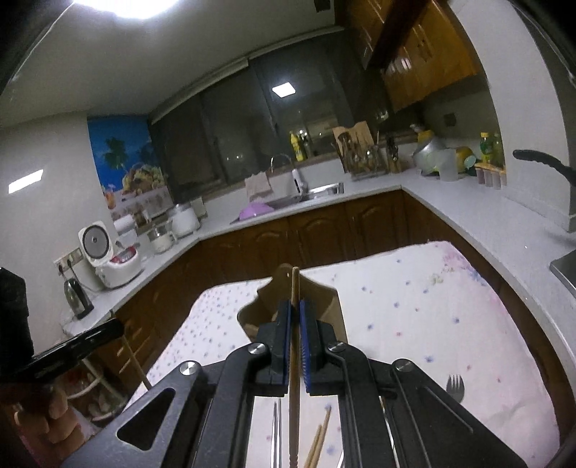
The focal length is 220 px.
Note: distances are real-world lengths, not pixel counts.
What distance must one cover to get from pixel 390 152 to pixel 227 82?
165.0cm

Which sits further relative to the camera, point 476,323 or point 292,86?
point 292,86

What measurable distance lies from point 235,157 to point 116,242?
4.320 feet

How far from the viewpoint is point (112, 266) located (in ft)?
3.071

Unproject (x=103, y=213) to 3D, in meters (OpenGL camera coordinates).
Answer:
(-1.452, 0.262, -1.225)

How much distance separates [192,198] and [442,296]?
234.7 centimetres

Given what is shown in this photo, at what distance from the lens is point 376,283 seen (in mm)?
497

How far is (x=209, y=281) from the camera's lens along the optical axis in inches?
61.85

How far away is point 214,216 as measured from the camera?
206.3 centimetres

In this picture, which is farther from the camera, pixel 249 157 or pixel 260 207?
pixel 249 157

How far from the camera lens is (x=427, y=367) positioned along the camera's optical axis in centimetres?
25.4

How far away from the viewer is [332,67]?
143.6 centimetres

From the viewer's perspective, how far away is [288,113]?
5.571 feet

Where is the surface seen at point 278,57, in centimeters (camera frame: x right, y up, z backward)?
(-12.4, 174.8, -147.4)

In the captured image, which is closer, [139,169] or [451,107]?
[451,107]

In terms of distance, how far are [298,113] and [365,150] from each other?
0.723m

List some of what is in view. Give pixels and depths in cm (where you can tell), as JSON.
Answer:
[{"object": "fork", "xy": [454, 387], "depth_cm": 20.0}, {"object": "kettle", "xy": [77, 295]}]

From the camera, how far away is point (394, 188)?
113.0cm
